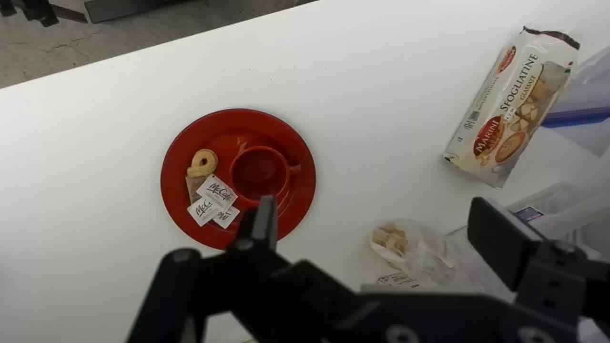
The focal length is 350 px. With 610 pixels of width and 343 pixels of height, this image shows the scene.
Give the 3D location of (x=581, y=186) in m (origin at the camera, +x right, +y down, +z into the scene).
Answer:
(0.585, 0.029, 0.742)

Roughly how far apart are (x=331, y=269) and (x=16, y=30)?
1.42m

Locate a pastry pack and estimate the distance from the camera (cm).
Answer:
(514, 107), 59.5 cm

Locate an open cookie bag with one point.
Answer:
(390, 238)

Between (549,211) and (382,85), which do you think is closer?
(382,85)

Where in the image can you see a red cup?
(260, 172)

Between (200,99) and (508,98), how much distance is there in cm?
51.1

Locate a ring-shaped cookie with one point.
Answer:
[203, 162]

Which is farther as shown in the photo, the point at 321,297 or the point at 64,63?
the point at 64,63

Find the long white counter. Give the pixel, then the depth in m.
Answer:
(352, 109), 0.607 m

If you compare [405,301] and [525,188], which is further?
[525,188]

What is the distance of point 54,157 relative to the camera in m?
0.55

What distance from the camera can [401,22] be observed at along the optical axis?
0.57 m

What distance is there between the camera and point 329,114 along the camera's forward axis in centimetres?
60.2

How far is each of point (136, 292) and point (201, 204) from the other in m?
0.23

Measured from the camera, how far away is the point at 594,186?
0.74 metres

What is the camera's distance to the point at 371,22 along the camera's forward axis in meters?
0.56

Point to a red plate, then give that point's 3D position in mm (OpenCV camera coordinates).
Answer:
(291, 210), at (-25, 68, 626)

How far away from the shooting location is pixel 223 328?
68.6 cm

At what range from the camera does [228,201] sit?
600mm

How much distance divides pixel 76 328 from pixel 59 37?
1.12m

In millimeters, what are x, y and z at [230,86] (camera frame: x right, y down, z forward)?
(-120, -137, 560)

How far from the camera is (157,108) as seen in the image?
1.809 feet
